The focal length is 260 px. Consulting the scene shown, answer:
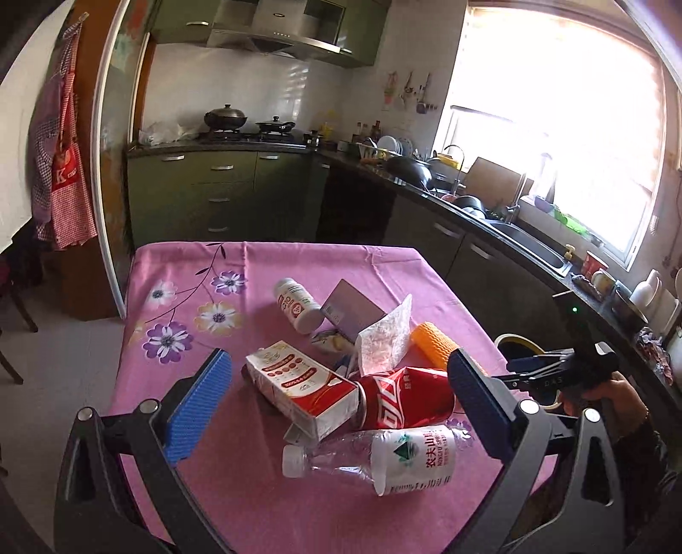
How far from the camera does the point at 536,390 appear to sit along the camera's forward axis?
201 mm

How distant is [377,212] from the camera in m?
1.27

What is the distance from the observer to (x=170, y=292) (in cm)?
35.8

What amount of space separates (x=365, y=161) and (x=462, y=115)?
755 millimetres

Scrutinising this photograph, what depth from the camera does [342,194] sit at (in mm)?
1473

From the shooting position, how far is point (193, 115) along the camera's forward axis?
1464mm

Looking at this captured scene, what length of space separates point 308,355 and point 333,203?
1.36 meters

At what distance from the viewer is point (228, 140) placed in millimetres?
1457

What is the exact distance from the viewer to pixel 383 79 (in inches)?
64.15

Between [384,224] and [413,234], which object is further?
[384,224]

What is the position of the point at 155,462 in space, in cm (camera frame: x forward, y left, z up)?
(4.2, 4.7, -4.7)

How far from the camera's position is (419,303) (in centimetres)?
48.3

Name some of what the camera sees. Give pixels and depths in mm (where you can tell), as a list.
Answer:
- grey box (352, 309): 318 mm
- napkin (386, 337): 300 mm
- orange foam net (431, 343)
- red-and-white carton (303, 390): 211 mm
- pink flowered tablecloth (273, 264): 479 mm
- white pill bottle (296, 305): 343 mm

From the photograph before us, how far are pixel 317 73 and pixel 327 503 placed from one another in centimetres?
255.1

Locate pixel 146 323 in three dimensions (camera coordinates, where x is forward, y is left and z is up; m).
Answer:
(0.294, 0.270, -0.062)

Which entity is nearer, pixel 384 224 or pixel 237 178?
pixel 384 224

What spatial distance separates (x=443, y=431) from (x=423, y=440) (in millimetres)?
26

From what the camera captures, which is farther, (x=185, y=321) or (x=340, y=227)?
(x=340, y=227)
